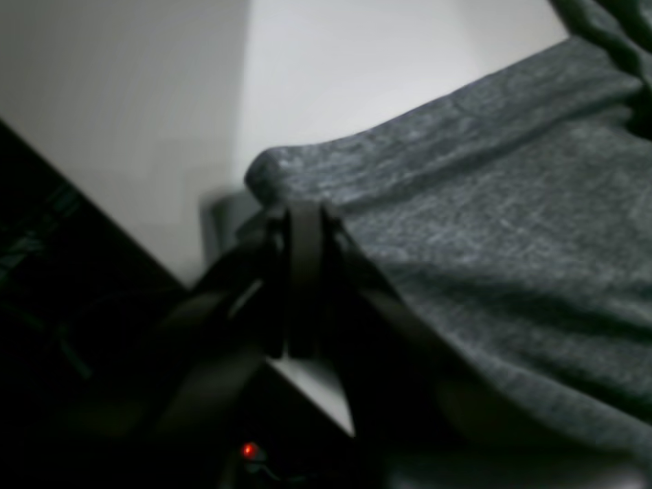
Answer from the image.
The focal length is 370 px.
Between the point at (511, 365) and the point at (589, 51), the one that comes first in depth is the point at (511, 365).
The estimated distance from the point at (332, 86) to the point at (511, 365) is 14 cm.
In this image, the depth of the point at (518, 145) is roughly 19 cm.
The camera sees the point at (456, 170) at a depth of 17 cm.
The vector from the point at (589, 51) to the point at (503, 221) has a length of 13 cm.
